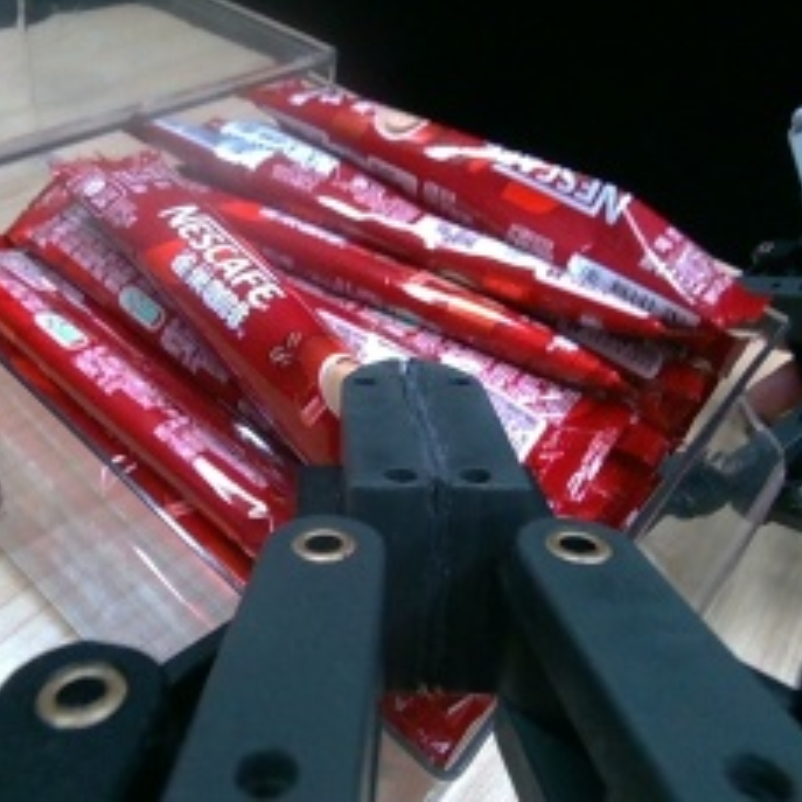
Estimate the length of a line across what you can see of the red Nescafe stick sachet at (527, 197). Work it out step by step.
Physical size ≈ 14.0 cm
Edge pixels: (295, 81), (758, 313)
Size in the image = √((758 − 295)² + (313 − 81)²) = 518 px
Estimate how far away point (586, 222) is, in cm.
17.7
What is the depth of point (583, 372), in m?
0.147
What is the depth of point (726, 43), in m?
0.481
